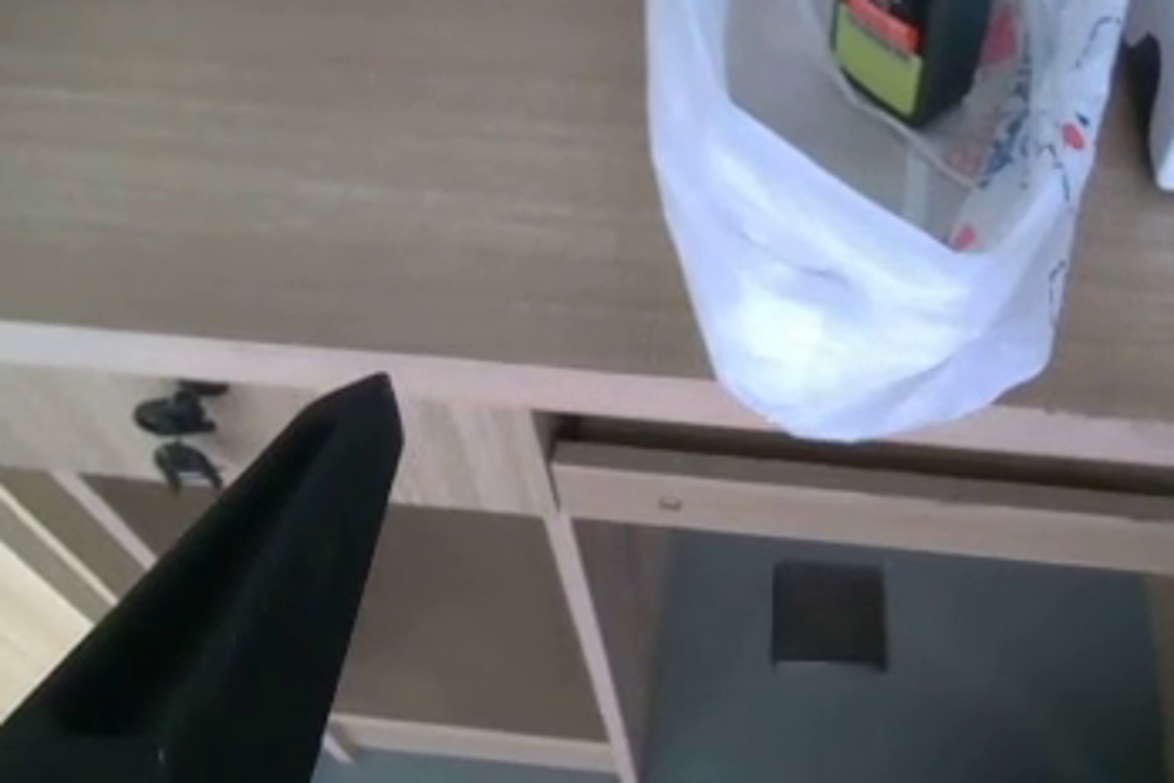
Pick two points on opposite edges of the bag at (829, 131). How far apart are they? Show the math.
Physical span ≈ 14.2 cm
Edge pixels: (652, 131), (1094, 131)
Span in the image = 1094 - 652 = 442 px
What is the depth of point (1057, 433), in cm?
41.5
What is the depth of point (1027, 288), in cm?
37.3
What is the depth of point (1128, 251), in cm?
45.5
